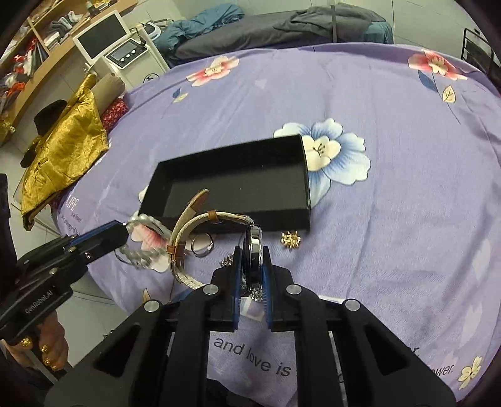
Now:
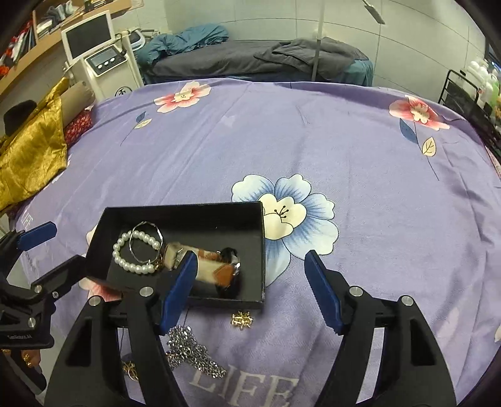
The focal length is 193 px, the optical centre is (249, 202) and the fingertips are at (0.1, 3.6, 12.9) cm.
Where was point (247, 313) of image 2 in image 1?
[295, 233]
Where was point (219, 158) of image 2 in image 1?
[258, 113]
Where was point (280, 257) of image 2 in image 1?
[321, 183]
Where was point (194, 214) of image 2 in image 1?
[242, 153]
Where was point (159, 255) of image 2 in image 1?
[211, 192]
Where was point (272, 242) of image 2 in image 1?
[313, 173]
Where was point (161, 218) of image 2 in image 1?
[210, 165]
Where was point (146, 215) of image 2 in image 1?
[197, 165]
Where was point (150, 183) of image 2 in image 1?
[196, 141]
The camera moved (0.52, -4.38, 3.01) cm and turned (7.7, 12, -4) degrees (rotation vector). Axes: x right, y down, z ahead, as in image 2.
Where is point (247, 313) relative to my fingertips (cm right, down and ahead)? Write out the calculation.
Same point in image 1: (295, 233)
Lens distortion: too large to triangulate
Estimated depth ~ 15.3 cm
Right of the camera ~ -0.2 cm
Down from the camera ~ 10.0 cm
Offset = (right, down, depth) - fingertips = (-0.2, 10.0, 15.3) - (0.1, 3.6, 12.9) = (-0.3, 6.4, 2.4) cm
Is that point where the fingertips would close? no
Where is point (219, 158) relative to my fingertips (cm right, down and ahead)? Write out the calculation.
Same point in image 1: (258, 113)
Lens distortion: too large to triangulate
Estimated depth ~ 29.2 cm
Right of the camera ~ -4.7 cm
Down from the camera ~ -7.0 cm
Offset = (right, down, depth) - fingertips = (-4.7, -7.0, 29.2) - (0.1, 3.6, 12.9) = (-4.8, -10.6, 16.3) cm
Is that point where the fingertips would close? no
